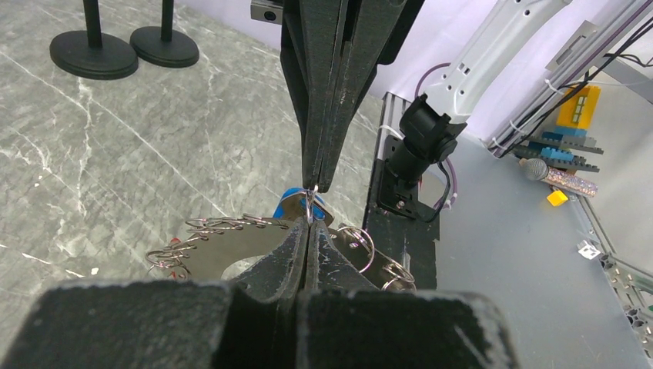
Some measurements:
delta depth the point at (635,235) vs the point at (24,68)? 64.2 cm.
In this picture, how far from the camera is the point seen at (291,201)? 16.1 cm.
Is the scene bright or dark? Bright and evenly lit
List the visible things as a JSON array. ["black gripper fingers", "metal plate with rings", "white and black robot arm", "grey table", "yellow and blue toy bricks", "small yellow block", "microphone-shaped object", "small white cube", "round black stand bases", "cables", "marbled grey floor"]
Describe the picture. Black gripper fingers meet at a small metal ring near a metal plate edged with rings, with a white and black robot arm, a grey table and a marbled grey floor behind.
